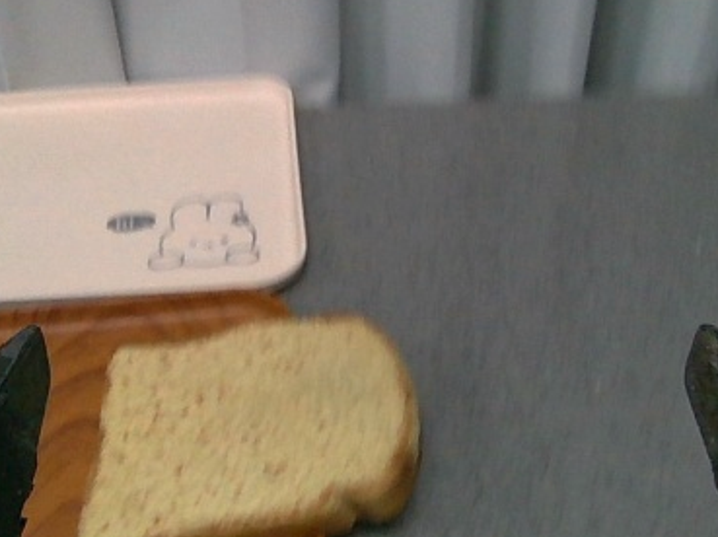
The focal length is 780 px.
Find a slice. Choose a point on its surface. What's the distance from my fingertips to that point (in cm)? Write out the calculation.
Where the fingertips would meet: pixel (350, 344), depth ≈ 10.0 cm
Slice: pixel (259, 434), depth ≈ 33.1 cm
Forward = object depth - fingertip depth = 33.1 - 10.0 = 23.1 cm
Right of the fingertips ≈ -2.1 cm
Down from the fingertips ≈ 9.1 cm
Distance = sqrt(forward^2 + right^2 + down^2) = sqrt(23.1^2 + (-2.1)^2 + 9.1^2) = 24.9 cm
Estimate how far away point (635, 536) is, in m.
0.316
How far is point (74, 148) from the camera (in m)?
0.590
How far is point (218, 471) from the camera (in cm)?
31.9
